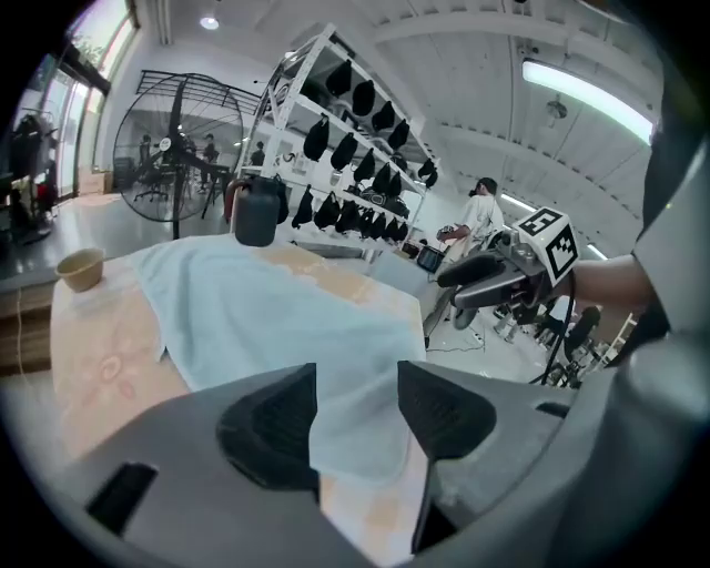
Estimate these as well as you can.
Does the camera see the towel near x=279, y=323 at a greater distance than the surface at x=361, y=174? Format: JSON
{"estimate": false}

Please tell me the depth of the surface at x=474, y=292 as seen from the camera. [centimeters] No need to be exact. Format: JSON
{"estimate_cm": 18}

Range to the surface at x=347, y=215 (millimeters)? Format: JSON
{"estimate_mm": 1241}

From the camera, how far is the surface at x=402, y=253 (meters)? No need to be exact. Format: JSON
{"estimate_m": 1.76}

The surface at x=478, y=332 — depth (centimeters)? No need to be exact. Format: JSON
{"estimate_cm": 232}

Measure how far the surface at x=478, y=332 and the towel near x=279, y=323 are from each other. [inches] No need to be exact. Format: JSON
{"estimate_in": 120}

